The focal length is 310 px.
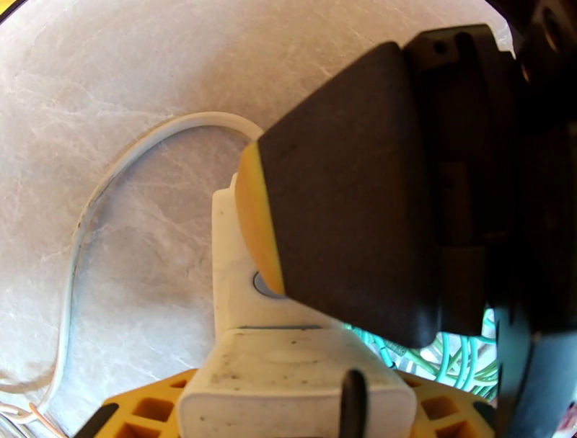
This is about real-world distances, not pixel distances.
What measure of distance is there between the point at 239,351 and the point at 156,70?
0.144 m

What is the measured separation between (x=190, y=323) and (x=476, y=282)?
0.129m

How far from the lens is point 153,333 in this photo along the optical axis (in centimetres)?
13.8

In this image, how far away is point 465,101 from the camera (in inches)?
1.81

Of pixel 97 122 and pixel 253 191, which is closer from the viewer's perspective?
pixel 253 191

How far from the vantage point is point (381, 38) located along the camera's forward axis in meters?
0.144

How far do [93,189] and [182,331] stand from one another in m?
0.086

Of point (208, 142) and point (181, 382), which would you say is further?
point (208, 142)

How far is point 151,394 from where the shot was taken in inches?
2.59

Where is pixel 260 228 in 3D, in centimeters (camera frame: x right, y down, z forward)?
(-0.6, -0.1, 6.9)

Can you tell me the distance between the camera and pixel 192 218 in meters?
0.136

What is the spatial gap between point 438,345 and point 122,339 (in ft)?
0.565

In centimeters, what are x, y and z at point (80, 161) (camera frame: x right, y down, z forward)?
(-11.3, -3.8, 13.1)

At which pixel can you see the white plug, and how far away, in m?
(289, 374), 0.059 m

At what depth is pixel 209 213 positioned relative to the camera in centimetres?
13.6

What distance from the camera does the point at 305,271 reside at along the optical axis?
0.064 meters

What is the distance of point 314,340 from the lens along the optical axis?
0.083 m
